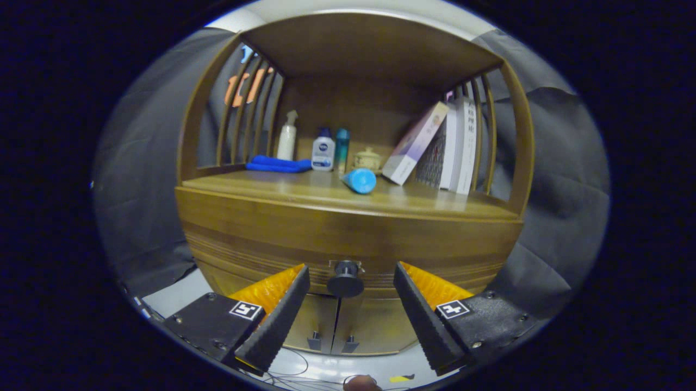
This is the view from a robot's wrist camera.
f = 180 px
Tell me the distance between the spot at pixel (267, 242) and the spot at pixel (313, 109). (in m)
0.463 m

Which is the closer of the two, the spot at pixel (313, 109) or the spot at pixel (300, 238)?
the spot at pixel (300, 238)

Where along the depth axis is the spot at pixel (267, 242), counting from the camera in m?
0.178 m

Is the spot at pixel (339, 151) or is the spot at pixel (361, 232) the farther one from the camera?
the spot at pixel (339, 151)

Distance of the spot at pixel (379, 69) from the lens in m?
0.359 m

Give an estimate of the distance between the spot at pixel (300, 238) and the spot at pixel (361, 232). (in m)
0.065 m

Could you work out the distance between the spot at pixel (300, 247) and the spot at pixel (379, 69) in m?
0.533 m

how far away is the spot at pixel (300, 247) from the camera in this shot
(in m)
0.179 m

